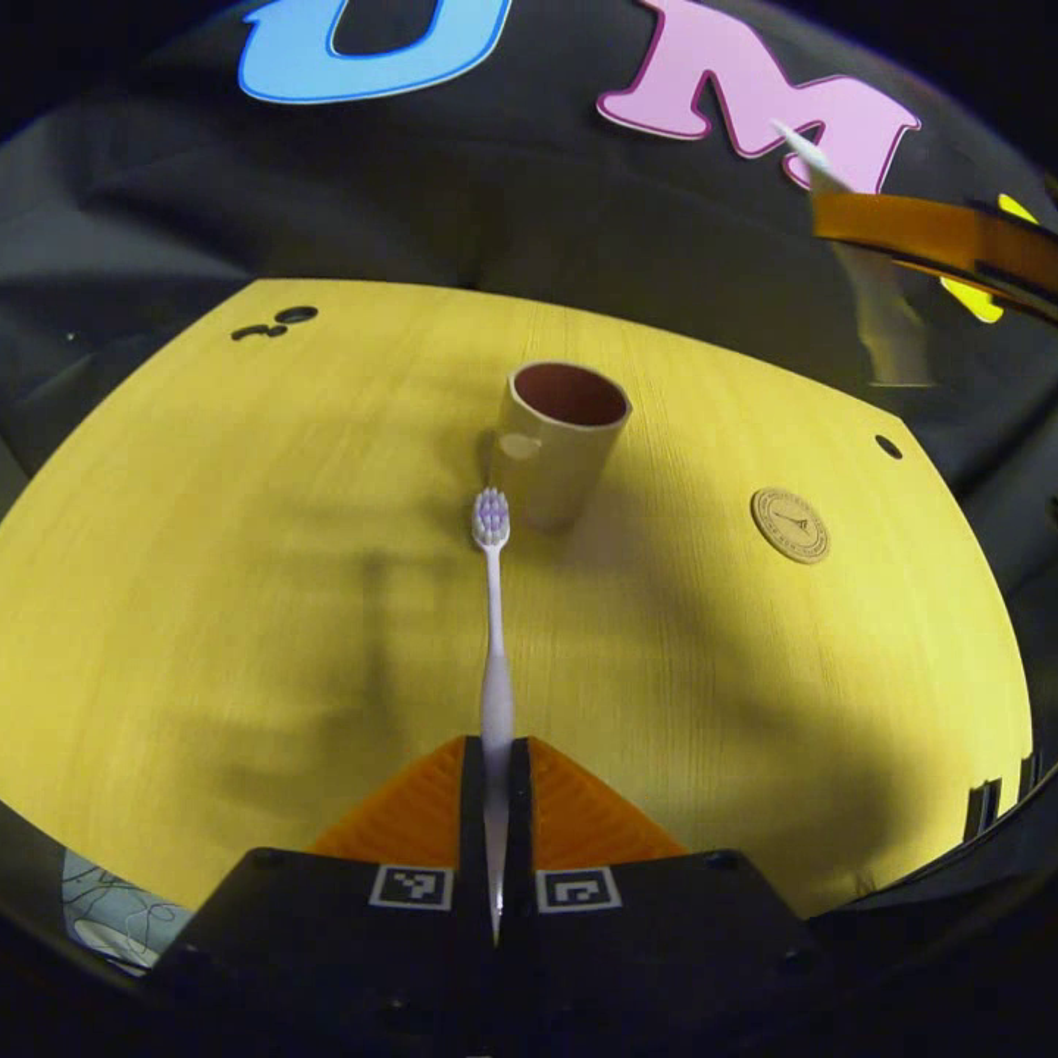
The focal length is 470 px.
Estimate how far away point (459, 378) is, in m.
0.413
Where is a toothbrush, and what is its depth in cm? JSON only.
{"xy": [487, 509], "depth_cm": 18.2}
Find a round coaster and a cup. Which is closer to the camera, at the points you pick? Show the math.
Round coaster: pixel (788, 523), depth ≈ 37.0 cm
Cup: pixel (566, 409), depth ≈ 30.7 cm
Comparison: 30.7 < 37.0
Closer: cup
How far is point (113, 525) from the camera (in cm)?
25.9
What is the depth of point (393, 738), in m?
0.218
